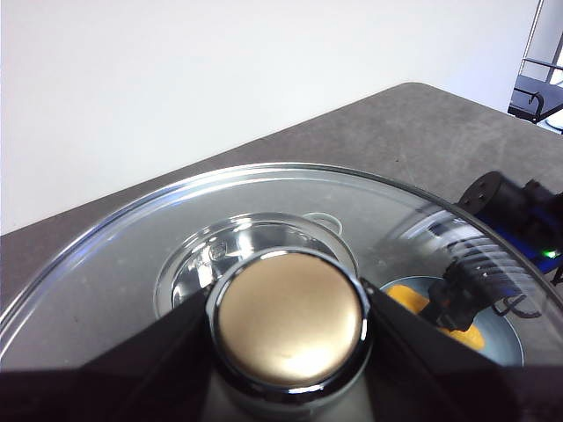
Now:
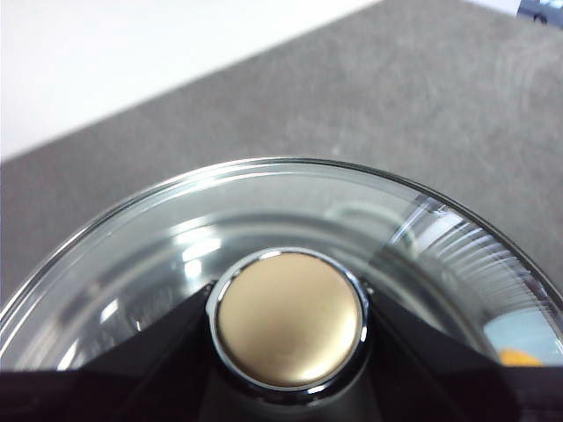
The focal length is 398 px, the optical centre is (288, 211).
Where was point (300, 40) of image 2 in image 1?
[318, 119]
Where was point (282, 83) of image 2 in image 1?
[302, 147]
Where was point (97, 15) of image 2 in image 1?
[190, 106]
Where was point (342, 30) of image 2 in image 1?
[349, 112]
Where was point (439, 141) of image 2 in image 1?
hidden
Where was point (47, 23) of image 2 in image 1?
[163, 111]
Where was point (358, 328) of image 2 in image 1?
moved
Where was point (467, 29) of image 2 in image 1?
[439, 114]
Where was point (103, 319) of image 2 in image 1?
[205, 230]
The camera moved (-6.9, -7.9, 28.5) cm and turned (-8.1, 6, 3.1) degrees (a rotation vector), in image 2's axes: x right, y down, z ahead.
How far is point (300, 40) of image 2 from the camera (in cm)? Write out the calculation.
Match in image 1: (318, 119)
Lens distortion: small
Corrected for the turn = (318, 119) rotated by (8.1, -6, -3.1) degrees = (270, 57)
Disparity in x = 270 − 300 = -30 px
Pixels from centre = 270 − 288 = -18 px
Depth = (focal length × move right − pixels from centre × move ahead) ÷ disparity = (398 × (-6.9) − (-18) × 28.5) ÷ (-30) = (-2746.2 − (-513)) ÷ (-30) = -2233.2 ÷ (-30) = 74.4 cm
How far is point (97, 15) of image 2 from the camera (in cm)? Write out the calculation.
Match in image 1: (190, 106)
Lens distortion: small
Corrected for the turn = (190, 106) rotated by (8.1, -6, -3.1) degrees = (131, 45)
Disparity in x = 131 − 97 = 34 px
Pixels from centre = 131 − 288 = -157 px
Depth = (focal length × move right − pixels from centre × move ahead) ÷ disparity = (398 × (-6.9) − (-157) × 28.5) ÷ 34 = (-2746.2 − (-4474.5)) ÷ 34 = 1728.3 ÷ 34 = 50.8 cm
